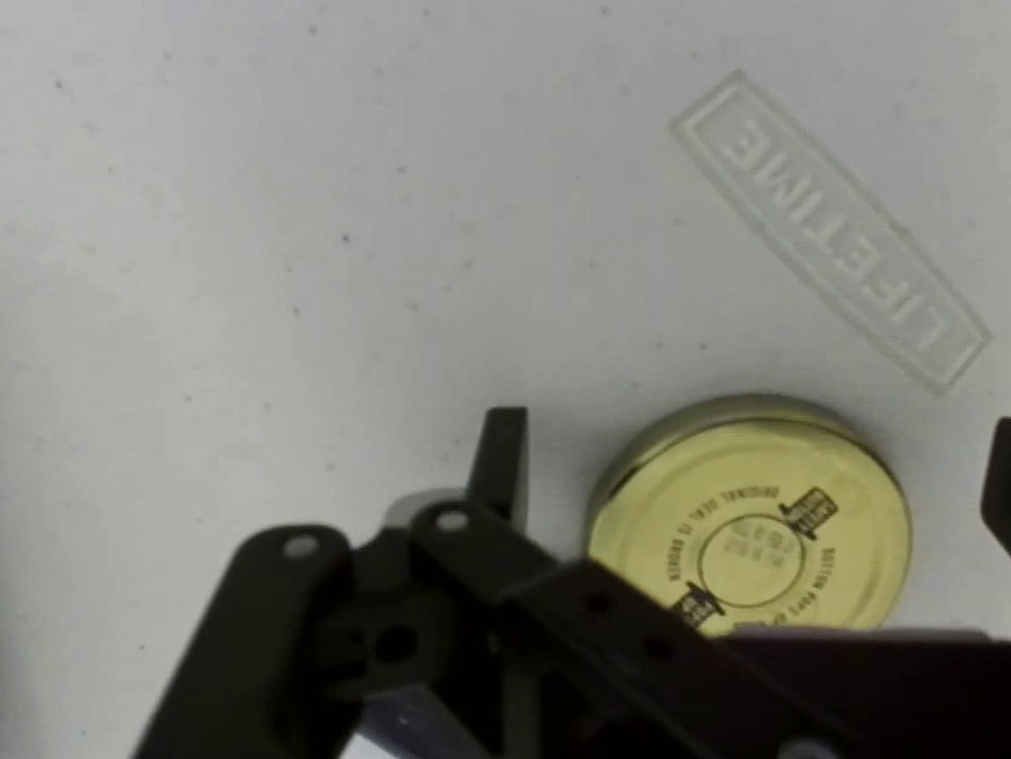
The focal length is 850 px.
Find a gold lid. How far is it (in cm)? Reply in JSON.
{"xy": [749, 525], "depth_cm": 16.7}
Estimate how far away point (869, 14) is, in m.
0.14
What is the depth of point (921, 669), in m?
0.09
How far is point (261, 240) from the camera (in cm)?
14.6
